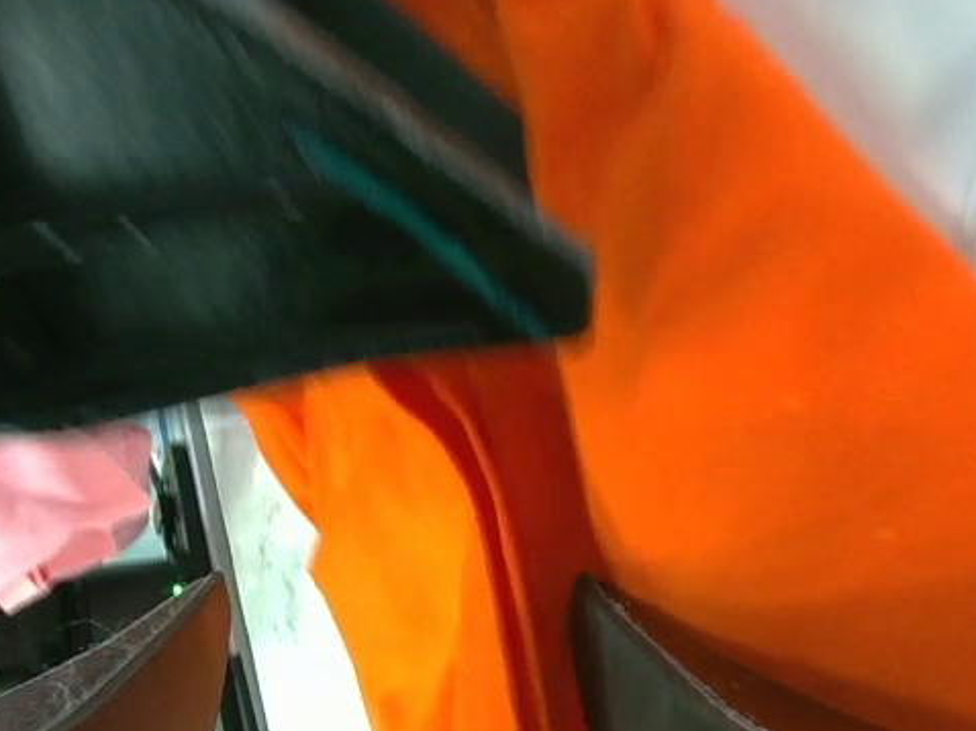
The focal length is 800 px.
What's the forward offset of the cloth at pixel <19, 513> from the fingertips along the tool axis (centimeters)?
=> approximately 10.9 cm
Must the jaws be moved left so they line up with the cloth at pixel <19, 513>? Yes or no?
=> yes
